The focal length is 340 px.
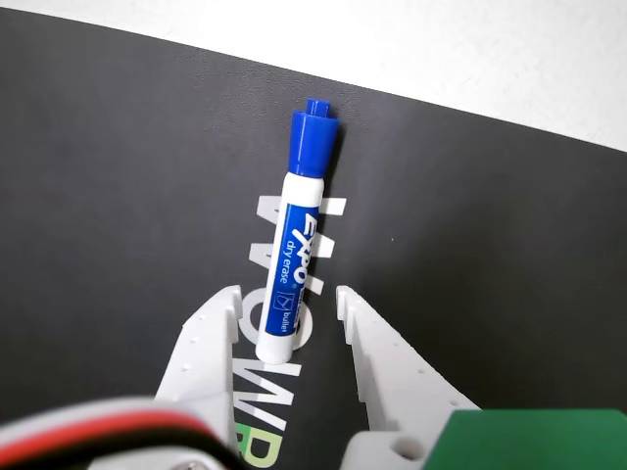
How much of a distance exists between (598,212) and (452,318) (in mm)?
76

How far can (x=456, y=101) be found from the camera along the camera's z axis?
139 mm

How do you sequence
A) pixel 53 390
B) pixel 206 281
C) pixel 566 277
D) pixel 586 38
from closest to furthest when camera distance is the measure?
pixel 586 38, pixel 566 277, pixel 206 281, pixel 53 390

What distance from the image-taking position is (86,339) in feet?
0.698

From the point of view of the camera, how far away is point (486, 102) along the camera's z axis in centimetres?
13.7

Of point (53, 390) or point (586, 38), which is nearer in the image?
point (586, 38)

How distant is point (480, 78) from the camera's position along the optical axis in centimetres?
13.5

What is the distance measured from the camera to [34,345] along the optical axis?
222 millimetres

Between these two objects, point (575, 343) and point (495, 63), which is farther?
point (575, 343)

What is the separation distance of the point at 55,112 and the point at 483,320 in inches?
9.22

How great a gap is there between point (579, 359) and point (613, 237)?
0.062 m

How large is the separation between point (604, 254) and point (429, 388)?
122 mm

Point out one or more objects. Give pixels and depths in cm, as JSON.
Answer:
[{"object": "marker", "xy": [299, 244], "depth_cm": 15.0}, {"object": "dark mat", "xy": [119, 196], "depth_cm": 17.7}]

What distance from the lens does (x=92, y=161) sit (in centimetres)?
17.3

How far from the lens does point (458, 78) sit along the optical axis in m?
0.136

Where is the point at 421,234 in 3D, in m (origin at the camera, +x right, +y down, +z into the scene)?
(0.051, -0.003, 0.158)

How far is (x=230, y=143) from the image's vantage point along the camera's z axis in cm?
15.9

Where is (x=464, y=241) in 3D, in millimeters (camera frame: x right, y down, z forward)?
(70, 1, 155)
